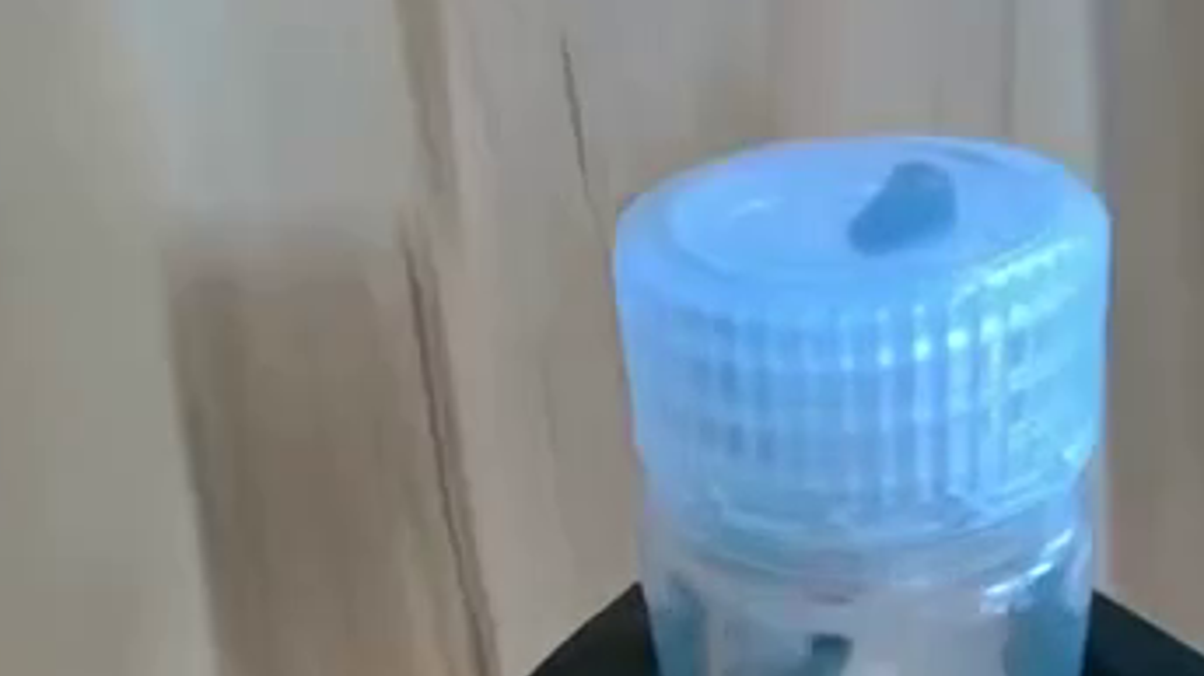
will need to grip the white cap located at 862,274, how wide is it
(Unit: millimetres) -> Just about 35 mm.
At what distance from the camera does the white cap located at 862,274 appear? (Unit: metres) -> 0.076 m.
